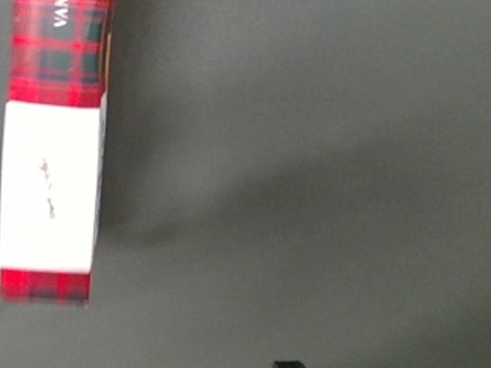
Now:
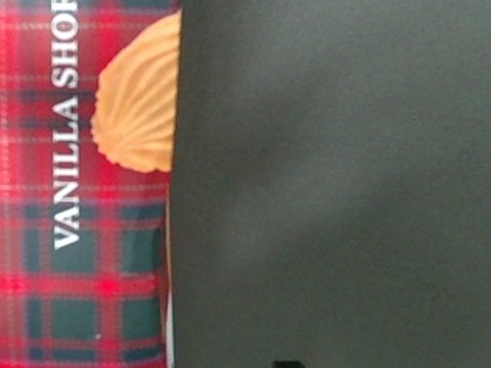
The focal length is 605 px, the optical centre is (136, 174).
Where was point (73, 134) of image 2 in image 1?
out of view
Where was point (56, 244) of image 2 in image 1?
[56, 25]
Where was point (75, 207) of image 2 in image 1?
[66, 8]
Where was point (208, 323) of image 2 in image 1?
[129, 133]
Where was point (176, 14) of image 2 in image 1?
out of view
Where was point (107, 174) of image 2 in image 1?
out of view
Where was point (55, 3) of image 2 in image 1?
out of view
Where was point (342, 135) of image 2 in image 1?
[216, 21]
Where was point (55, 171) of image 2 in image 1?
out of view
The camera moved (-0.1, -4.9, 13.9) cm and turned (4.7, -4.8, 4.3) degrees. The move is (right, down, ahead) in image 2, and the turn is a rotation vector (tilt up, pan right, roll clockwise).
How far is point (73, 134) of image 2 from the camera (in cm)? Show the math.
Same point in image 1: out of view, so can't triangulate
Depth by eye ≈ 10.2 cm
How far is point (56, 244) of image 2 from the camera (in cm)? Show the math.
Same point in image 1: (56, 25)
Lens distortion: small
Corrected for the turn = (56, 25) rotated by (-4.7, 4.8, -4.3) degrees = (99, 82)
Disparity in y = 82 - 244 = -162 px
Pixels from centre = 82 - 174 = -92 px
Depth = (focal length · move down - pixels from centre · move ahead) / disparity = (605 · (-4.9) - (-92) · 13.9) / (-162) = (-2964.5 - (-1278.8)) / (-162) = -1685.7 / (-162) = 10.4 cm
